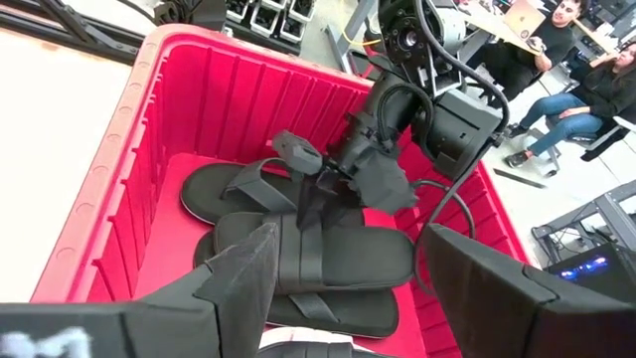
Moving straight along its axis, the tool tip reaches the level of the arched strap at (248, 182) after 31.6 centimetres.
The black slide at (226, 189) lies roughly 37.5 centimetres from the fingertips.
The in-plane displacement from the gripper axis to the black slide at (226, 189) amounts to 14.4 centimetres left and 11.5 centimetres down.
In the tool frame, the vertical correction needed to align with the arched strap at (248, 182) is 10.0 centimetres down.
